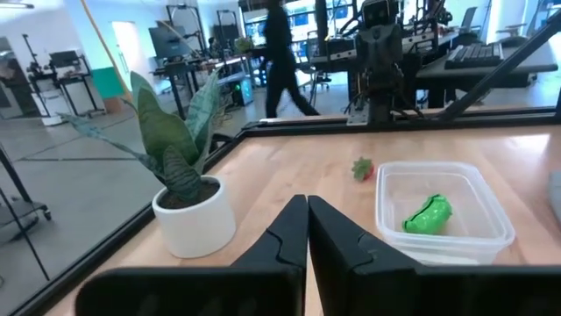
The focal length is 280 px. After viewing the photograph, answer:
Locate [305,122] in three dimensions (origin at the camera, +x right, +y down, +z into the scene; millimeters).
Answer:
(65, -110, 816)

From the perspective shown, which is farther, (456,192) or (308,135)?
(308,135)

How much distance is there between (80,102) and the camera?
551.5 centimetres

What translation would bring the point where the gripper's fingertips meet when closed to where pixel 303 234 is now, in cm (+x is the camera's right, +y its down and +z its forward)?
(-0.5, 0.0, -3.7)

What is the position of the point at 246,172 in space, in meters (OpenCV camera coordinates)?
(-0.077, 0.025, 0.608)

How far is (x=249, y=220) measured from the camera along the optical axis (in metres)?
0.440

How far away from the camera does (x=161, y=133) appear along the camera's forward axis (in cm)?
30.6

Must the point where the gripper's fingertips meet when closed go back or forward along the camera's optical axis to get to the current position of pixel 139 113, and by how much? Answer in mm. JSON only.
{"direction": "forward", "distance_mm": 172}

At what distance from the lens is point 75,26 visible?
16.928 ft

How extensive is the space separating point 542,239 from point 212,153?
0.616m

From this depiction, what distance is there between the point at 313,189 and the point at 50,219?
117.47 inches

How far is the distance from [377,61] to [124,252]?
19.64 inches

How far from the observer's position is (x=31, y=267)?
75.57 inches

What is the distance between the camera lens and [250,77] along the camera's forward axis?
17.294 ft

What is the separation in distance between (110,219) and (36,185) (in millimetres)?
1839

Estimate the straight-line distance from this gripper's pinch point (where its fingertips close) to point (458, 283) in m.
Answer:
0.075

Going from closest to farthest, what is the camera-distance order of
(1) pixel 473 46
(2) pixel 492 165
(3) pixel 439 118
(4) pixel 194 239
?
(4) pixel 194 239 < (2) pixel 492 165 < (3) pixel 439 118 < (1) pixel 473 46

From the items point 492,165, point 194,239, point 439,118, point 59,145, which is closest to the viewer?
point 194,239

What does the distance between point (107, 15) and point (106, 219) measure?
4089 mm

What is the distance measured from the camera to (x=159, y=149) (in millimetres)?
325

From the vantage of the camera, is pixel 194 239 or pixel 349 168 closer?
pixel 194 239

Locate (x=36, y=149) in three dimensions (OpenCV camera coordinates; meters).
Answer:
(-4.025, -0.182, 4.587)

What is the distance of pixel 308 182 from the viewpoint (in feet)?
1.727

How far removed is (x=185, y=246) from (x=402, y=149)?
455 millimetres

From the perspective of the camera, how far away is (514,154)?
0.498 m

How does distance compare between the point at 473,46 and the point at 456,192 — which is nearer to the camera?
the point at 456,192

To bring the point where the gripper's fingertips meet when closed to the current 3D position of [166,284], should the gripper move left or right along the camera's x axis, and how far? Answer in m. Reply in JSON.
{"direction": "left", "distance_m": 0.025}
